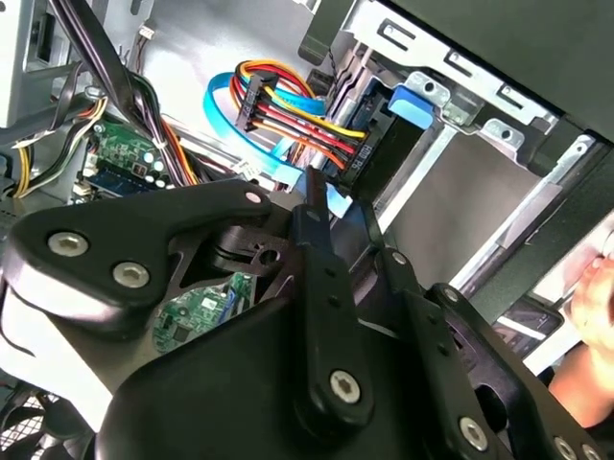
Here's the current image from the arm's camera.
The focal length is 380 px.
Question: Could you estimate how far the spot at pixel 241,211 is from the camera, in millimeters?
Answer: roughly 103 mm

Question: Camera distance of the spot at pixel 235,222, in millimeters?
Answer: roughly 102 mm

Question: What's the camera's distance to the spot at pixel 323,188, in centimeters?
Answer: roughly 13.2 cm

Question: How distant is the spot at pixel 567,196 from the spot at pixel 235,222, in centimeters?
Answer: roughly 12.2 cm

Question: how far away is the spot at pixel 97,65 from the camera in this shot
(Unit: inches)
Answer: roughly 6.8 in

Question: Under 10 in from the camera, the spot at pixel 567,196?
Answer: yes

